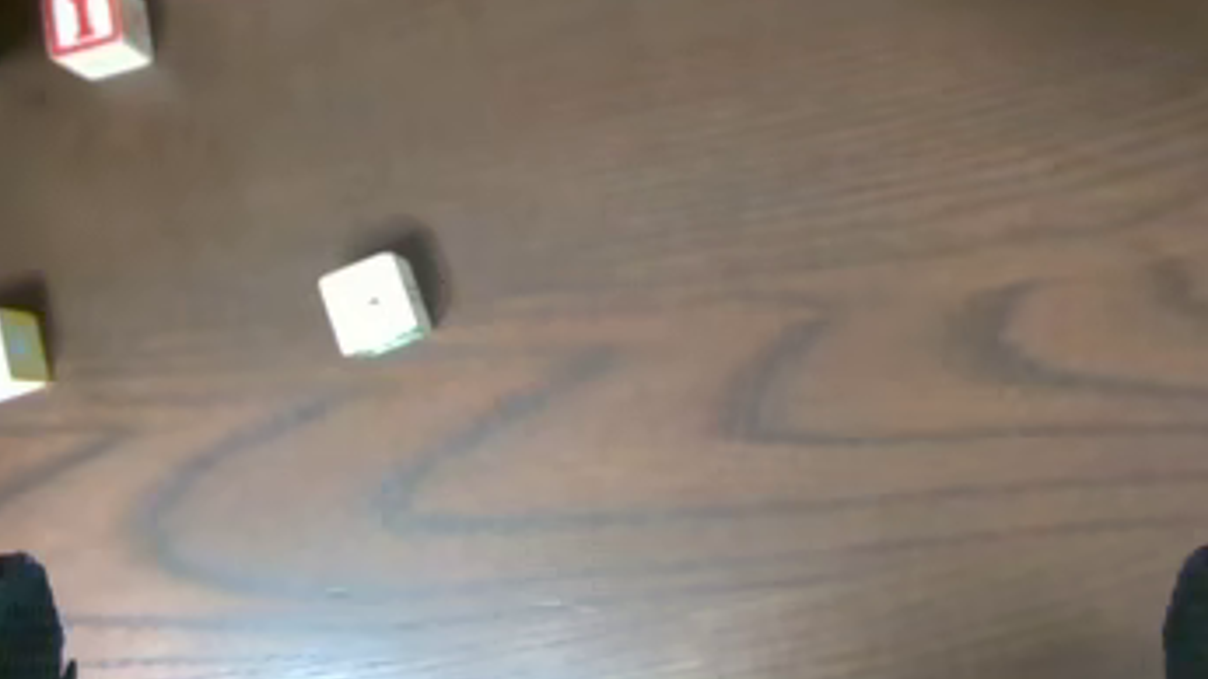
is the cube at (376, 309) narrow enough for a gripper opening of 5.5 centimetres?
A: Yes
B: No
A

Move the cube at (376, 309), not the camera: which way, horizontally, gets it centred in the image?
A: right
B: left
A

